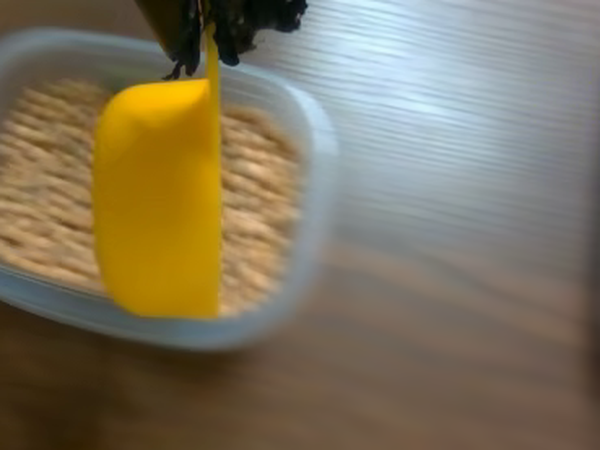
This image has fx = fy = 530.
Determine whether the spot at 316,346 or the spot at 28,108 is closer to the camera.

The spot at 28,108.

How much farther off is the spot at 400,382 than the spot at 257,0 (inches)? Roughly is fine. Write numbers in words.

Eight inches.

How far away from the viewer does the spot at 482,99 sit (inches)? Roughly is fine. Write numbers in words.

Twelve inches.

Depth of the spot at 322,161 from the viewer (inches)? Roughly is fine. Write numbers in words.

Nine inches.

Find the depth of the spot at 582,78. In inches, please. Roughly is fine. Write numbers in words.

Thirteen inches.

